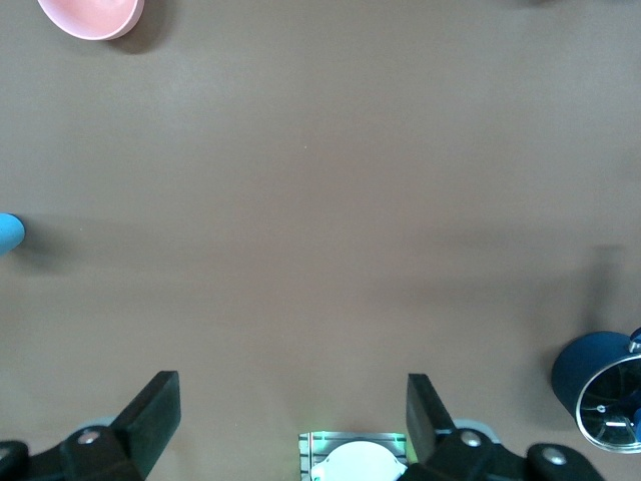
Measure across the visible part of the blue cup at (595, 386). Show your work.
Real size ~ 16.7 cm
Edge pixels: (595, 333), (595, 444)
Size in pixels = 444 - 333 = 111 px
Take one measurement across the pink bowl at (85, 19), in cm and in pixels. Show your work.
Real size ~ 10.4 cm
Edge pixels: (52, 20), (137, 20)
Size in pixels = 137 - 52 = 85 px
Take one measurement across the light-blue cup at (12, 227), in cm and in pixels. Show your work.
Real size ~ 5.5 cm
Edge pixels: (12, 215), (12, 249)
Size in pixels = 249 - 215 = 34 px
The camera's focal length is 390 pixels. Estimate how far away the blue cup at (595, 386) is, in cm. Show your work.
Distance from the camera = focal length * real size / size in pixels = 390 * 16.7 / 111 = 58.7 cm
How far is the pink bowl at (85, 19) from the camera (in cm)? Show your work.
Distance from the camera = focal length * real size / size in pixels = 390 * 10.4 / 85 = 47.7 cm
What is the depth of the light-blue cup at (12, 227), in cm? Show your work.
Distance from the camera = focal length * real size / size in pixels = 390 * 5.5 / 34 = 63.1 cm
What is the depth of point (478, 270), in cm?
61.0
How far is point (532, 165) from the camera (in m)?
0.562
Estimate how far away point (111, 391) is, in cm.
70.3
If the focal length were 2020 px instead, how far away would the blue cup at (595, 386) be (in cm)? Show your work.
Distance from the camera = focal length * real size / size in pixels = 2020 * 16.7 / 111 = 303.9 cm
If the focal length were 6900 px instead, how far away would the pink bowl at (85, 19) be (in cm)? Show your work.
Distance from the camera = focal length * real size / size in pixels = 6900 * 10.4 / 85 = 844.2 cm
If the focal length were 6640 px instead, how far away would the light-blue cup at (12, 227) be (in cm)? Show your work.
Distance from the camera = focal length * real size / size in pixels = 6640 * 5.5 / 34 = 1074.1 cm
